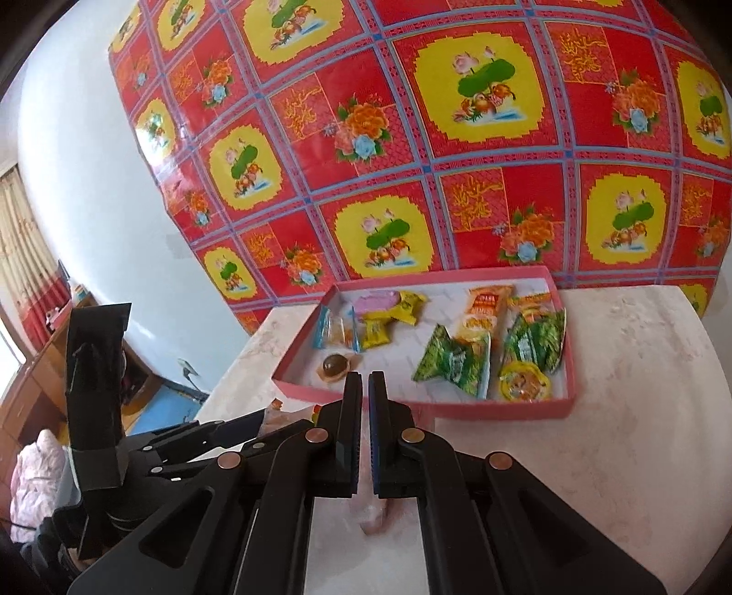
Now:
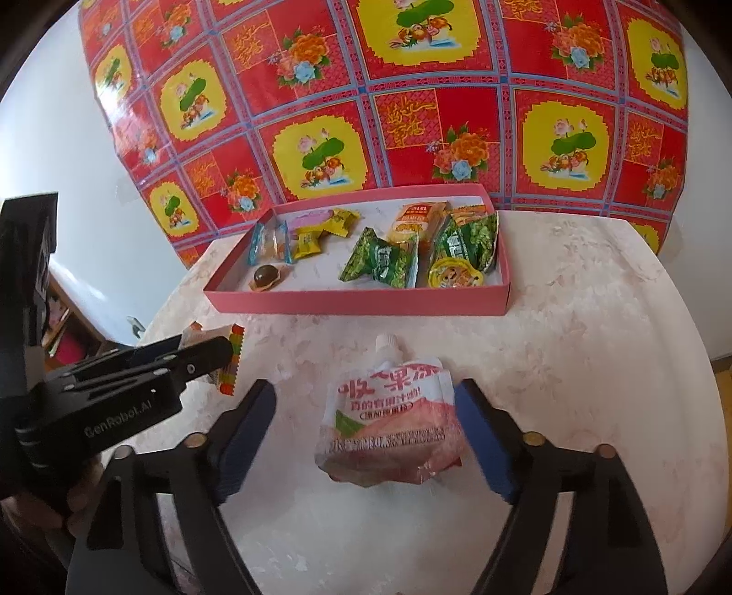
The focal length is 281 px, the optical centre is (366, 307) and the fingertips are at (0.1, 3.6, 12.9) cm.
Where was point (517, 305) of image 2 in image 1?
[577, 405]
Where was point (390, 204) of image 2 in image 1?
[456, 287]
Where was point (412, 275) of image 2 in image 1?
[484, 381]
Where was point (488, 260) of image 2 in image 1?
[555, 362]
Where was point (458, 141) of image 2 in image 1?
[524, 223]
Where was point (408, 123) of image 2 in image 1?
[475, 205]
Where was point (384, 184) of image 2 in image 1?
[450, 267]
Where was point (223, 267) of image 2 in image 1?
[289, 352]
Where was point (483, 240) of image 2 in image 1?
[551, 341]
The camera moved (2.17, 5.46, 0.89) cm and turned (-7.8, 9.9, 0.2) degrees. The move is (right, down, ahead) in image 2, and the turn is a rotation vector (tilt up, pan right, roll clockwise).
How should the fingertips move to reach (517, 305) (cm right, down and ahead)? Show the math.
Same point in image 1: (577, 405)
Lens distortion: too large to triangulate
Estimated depth ≈ 19.7 cm
Right of the camera ≈ 11.8 cm
Down from the camera ≈ -0.1 cm
Offset = (right, down, depth) - fingertips = (11.8, -0.1, 19.7) - (0.1, 3.6, 12.9) = (11.7, -3.7, 6.8) cm
If I closed now, would that point be between the fingertips? no
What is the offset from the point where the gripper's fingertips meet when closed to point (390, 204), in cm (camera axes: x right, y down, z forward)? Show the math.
Same point in image 1: (456, 287)
Lens distortion: too large to triangulate
Estimated depth ≈ 32.6 cm
Right of the camera ≈ 2.9 cm
Down from the camera ≈ -12.5 cm
Offset = (right, down, depth) - fingertips = (2.9, -12.5, 32.6) - (0.1, 3.6, 12.9) = (2.8, -16.1, 19.7) cm
If I closed now, would that point be between the fingertips? no
